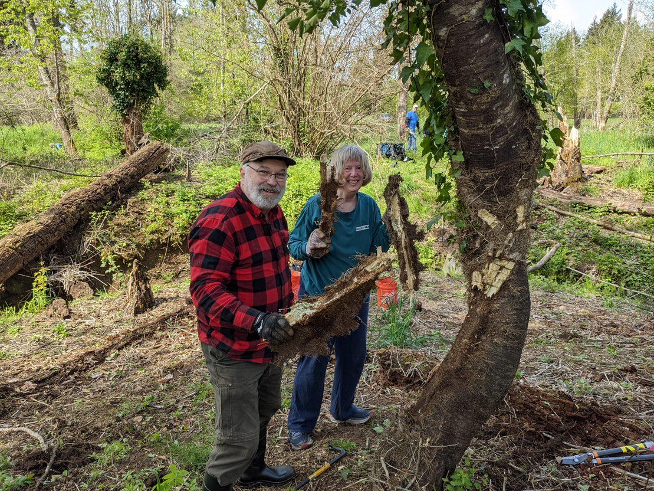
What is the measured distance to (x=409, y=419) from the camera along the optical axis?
239 centimetres

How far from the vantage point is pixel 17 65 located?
11.9m

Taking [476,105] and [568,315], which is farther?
[568,315]

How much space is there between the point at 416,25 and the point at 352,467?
108 inches

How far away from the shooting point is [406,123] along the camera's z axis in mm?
16328

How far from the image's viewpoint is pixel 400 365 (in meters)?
3.91

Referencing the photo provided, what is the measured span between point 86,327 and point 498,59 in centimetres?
621

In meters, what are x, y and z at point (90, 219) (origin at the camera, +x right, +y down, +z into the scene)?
(-4.78, -0.53, 8.11)

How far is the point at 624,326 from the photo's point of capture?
4.82 m

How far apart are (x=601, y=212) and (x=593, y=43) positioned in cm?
2560

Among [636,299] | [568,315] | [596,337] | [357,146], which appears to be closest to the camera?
[357,146]

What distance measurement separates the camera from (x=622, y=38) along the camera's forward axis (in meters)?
21.4

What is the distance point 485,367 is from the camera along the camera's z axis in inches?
84.9

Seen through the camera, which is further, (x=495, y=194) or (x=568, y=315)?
(x=568, y=315)

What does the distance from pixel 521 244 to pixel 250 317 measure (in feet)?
4.69

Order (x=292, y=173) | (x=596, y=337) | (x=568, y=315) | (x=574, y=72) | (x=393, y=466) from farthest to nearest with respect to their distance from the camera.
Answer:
(x=574, y=72) → (x=292, y=173) → (x=568, y=315) → (x=596, y=337) → (x=393, y=466)

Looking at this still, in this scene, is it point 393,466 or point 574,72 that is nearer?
point 393,466

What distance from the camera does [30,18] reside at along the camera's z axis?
1219 cm

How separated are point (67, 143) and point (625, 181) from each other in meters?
16.9

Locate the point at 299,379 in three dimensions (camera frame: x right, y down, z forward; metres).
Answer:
(-0.20, 0.98, 2.94)

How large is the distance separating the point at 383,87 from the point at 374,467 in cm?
940

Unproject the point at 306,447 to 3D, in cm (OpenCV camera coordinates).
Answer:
(-15, 151, 301)

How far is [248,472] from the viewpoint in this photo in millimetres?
2682
